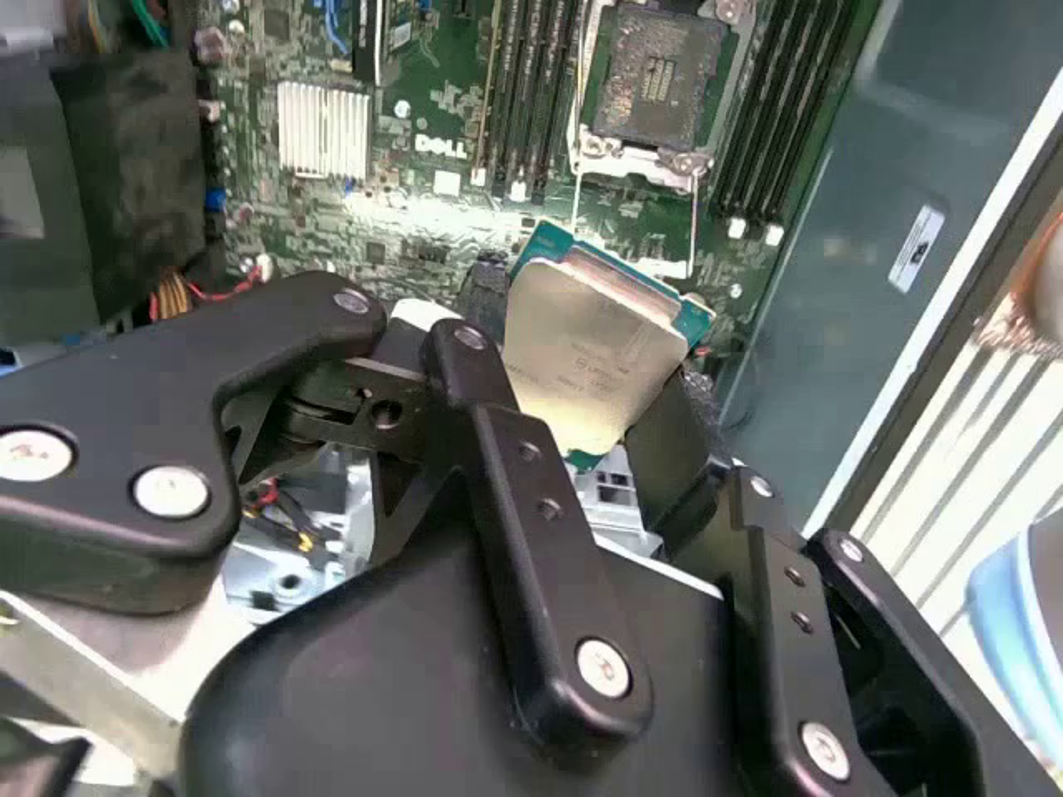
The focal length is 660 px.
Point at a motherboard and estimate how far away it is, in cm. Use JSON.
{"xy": [396, 140], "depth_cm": 34.2}
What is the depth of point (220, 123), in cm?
33.9
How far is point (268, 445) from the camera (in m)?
0.098
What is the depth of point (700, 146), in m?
0.338
